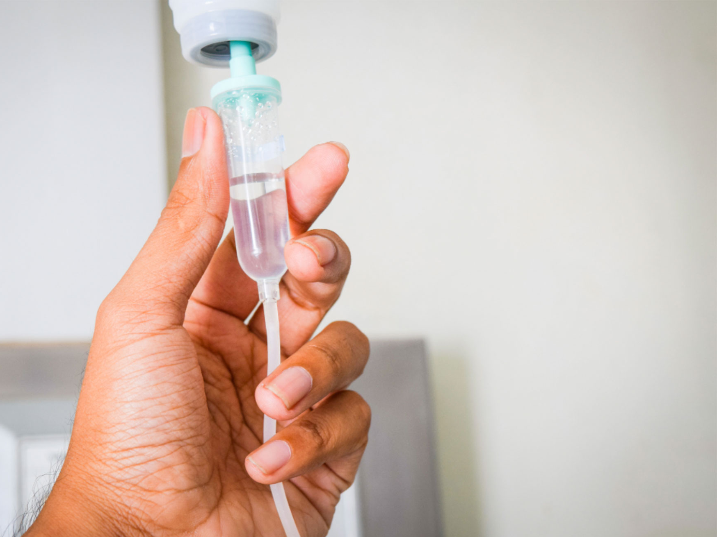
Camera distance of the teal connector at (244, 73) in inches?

8.3

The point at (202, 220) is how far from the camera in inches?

9.0

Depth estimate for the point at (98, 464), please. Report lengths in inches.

9.1

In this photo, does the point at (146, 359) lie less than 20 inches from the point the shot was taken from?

yes

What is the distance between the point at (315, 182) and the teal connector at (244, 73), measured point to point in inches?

2.1

